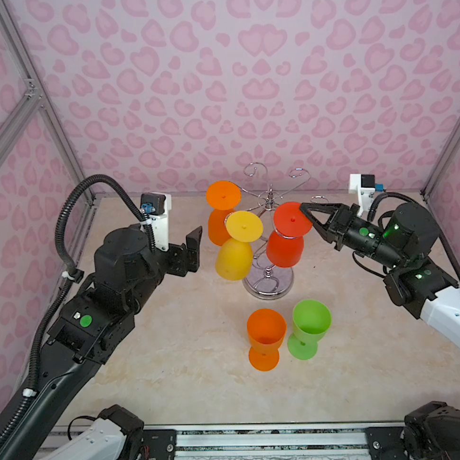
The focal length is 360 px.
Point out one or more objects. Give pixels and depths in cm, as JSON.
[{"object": "green plastic wine glass", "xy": [312, 318], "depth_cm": 82.4}]
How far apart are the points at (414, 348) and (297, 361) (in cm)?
29.4
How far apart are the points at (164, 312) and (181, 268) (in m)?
0.414
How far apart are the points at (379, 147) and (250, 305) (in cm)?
64.3
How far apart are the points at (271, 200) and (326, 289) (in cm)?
37.5
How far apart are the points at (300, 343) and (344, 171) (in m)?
0.607
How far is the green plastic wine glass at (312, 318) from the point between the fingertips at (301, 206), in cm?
29.1
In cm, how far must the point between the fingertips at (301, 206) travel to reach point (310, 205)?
1.7
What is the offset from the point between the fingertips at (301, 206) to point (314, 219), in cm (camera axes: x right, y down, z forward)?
1.9, 2.5, -2.4
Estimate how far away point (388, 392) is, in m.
0.830
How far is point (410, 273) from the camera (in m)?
0.575
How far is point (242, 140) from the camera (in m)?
1.101
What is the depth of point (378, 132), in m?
1.083
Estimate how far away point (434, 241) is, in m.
0.544
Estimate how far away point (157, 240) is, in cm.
56.7
